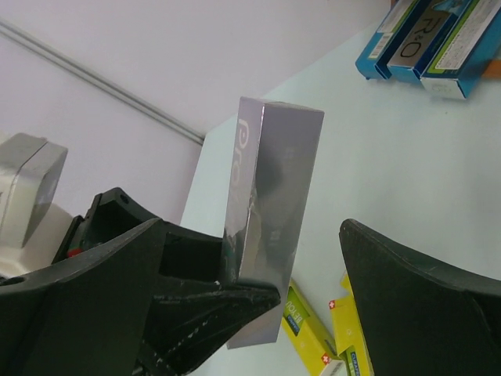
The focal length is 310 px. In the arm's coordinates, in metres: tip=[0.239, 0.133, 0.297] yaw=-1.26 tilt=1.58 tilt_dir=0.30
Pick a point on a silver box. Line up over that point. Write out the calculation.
Silver box: pixel (277, 136)
Where the gripper would land: (476, 328)
Error right in the image ≈ 0.023 m (measured in the arm's xy plane; from this camera angle, the point appears left of the landing spot)
Error up in the image ≈ 0.042 m
Image right, in the arm's axes = (cos(yaw), sin(yaw)) = (cos(-1.26), sin(-1.26)) = (0.306, -0.952)
Image up, in the arm's axes = (-sin(yaw), cos(yaw)) = (0.952, 0.306)
Move = error right × image right + error up × image up = 0.023 × (0.306, -0.952) + 0.042 × (0.952, 0.306) = (0.047, -0.009) m
New position = tip + move = (0.239, 0.133) + (0.047, -0.009) = (0.286, 0.124) m
Length of the move = √(0.047² + (-0.009)²) = 0.048 m
Lined up before the move (within 0.02 m)? 0.048 ≥ 0.02, so no
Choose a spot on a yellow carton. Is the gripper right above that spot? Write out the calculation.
Yellow carton: pixel (311, 341)
Where the gripper would land: (476, 328)
Error right in the image ≈ -0.176 m
Error up in the image ≈ 0.017 m (measured in the arm's xy plane; from this camera angle, the point appears below the landing spot)
Image right, in the arm's axes = (cos(yaw), sin(yaw)) = (cos(-1.26), sin(-1.26)) = (0.306, -0.952)
Image up, in the arm's axes = (-sin(yaw), cos(yaw)) = (0.952, 0.306)
Move = error right × image right + error up × image up = -0.176 × (0.306, -0.952) + 0.017 × (0.952, 0.306) = (-0.038, 0.173) m
New position = tip + move = (0.239, 0.133) + (-0.038, 0.173) = (0.201, 0.306) m
Length of the move = √((-0.038)² + 0.173²) = 0.177 m
Lined up (within 0.02 m)? 0.177 ≥ 0.02, so no
